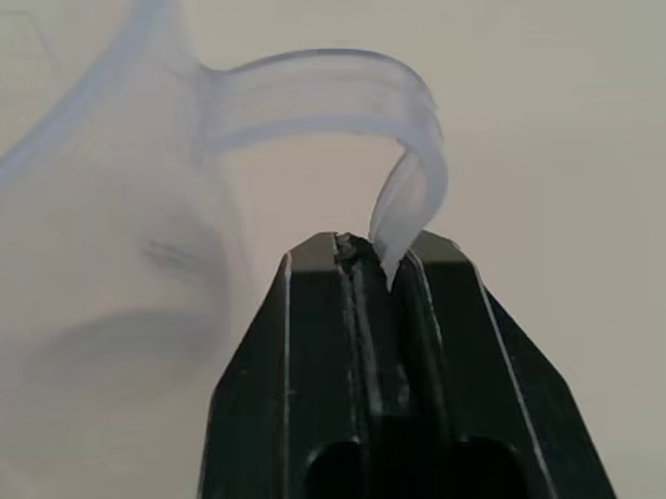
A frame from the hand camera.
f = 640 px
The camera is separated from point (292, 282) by 2.7 in.
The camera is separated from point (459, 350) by 2.4 in.
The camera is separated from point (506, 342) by 2.5 in.
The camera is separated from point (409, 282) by 2.7 in.
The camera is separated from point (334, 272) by 2.7 in.
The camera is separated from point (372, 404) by 2.3 in.
